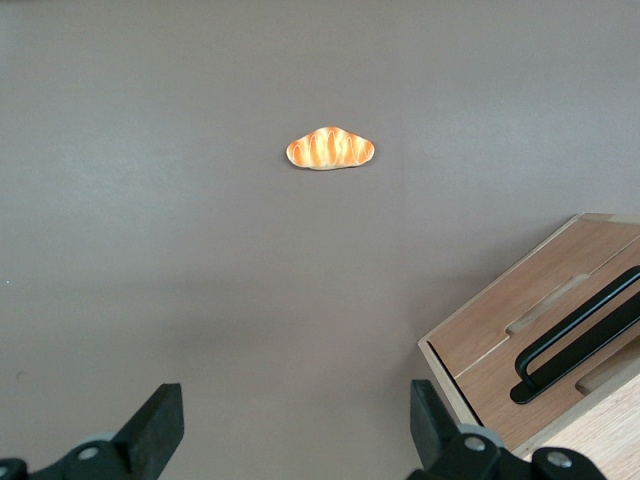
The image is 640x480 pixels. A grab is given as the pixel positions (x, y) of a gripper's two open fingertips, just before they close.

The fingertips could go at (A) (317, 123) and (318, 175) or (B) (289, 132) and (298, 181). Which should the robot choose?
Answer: A

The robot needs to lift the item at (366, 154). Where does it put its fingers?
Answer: [[328, 121], [332, 175]]

